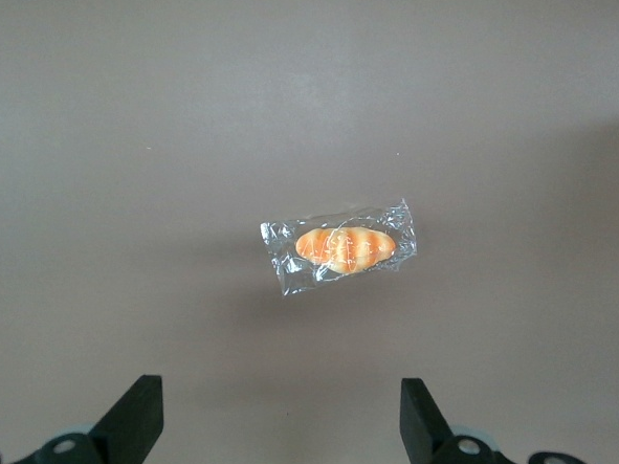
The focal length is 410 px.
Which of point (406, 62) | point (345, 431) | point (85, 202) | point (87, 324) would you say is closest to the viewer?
point (406, 62)

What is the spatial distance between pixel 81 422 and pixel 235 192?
0.444 meters

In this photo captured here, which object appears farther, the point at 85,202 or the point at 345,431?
the point at 345,431

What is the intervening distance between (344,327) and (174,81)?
0.417 metres

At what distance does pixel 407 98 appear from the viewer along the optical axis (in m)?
0.538

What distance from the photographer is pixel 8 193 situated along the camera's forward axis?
56.0cm

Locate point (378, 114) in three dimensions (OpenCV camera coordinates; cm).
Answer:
(9.2, -15.7, 54.2)

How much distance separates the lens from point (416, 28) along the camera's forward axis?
0.520 meters

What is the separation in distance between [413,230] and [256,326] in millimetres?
269

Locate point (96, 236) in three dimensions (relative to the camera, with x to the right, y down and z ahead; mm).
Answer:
(-302, 6, 574)

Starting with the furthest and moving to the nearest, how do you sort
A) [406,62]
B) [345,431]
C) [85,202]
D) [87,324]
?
[345,431]
[87,324]
[85,202]
[406,62]

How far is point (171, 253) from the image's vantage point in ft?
1.903

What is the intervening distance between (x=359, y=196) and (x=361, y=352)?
0.780 feet

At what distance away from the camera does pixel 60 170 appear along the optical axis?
0.554 meters

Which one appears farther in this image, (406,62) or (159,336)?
(159,336)

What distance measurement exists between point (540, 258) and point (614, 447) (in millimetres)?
349

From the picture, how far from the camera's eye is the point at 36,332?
1.983 ft

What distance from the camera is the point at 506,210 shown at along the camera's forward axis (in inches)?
22.48

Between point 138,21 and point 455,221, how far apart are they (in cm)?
49.8

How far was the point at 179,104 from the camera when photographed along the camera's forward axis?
537 mm

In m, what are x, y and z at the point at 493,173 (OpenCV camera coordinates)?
(0.255, -0.081, 0.560)

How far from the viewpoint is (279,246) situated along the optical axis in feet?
1.896
